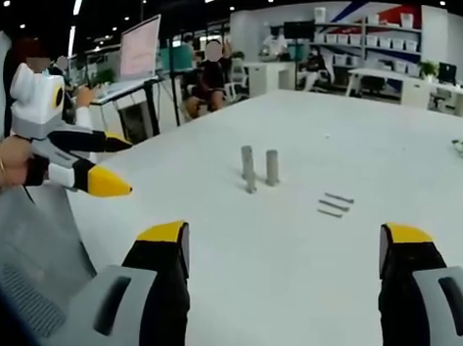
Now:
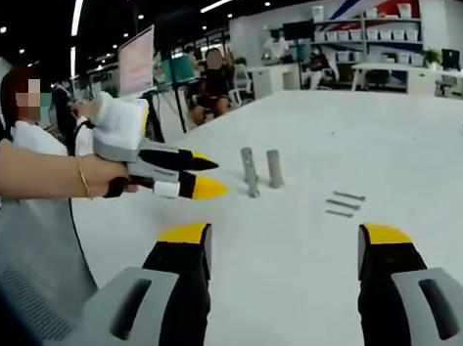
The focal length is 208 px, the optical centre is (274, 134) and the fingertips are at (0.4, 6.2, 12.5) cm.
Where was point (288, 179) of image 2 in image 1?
[283, 178]
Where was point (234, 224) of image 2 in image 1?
[230, 218]
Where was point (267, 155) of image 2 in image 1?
[267, 155]
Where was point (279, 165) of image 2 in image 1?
[277, 165]
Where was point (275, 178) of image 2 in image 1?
[272, 176]
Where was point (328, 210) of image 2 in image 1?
[320, 210]
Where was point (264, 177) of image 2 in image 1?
[261, 175]
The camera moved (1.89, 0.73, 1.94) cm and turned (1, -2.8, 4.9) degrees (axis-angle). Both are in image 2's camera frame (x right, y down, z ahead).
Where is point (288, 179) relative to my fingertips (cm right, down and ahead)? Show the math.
In image 1: (283, 178)
Lens distortion: small
Without the rotation = (283, 178) rotated by (-1, 2.8, -4.9) degrees = (297, 181)
Disparity in x = 297 − 288 = 9 px, too small to triangulate
Estimated depth ≈ 36.3 cm
Right of the camera ≈ 2.5 cm
Down from the camera ≈ 8.1 cm
Offset = (right, down, depth) − fingertips = (2.5, 8.1, 36.3) − (0.4, 6.2, 12.5) = (2.1, 1.9, 23.8) cm
Between the fingers? no
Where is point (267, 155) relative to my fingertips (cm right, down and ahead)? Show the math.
In image 1: (267, 155)
Lens distortion: small
Without the rotation = (267, 155) rotated by (-1, 2.8, -4.9) degrees = (279, 159)
Disparity in x = 279 − 267 = 12 px
Pixels from centre = 279 − 274 = 5 px
Depth = (focal length × move right − pixels from centre × move ahead) ÷ disparity = (208 × 1.89 − 5 × 1.94) ÷ 12 = (393.12 − 9.7) ÷ 12 = 383.42 ÷ 12 = 32.0 cm
Right of the camera ≈ -1.0 cm
Down from the camera ≈ 3.4 cm
Offset = (right, down, depth) − fingertips = (-1.0, 3.4, 32.0) − (0.4, 6.2, 12.5) = (-1.4, -2.8, 19.5) cm
Between the fingers? no
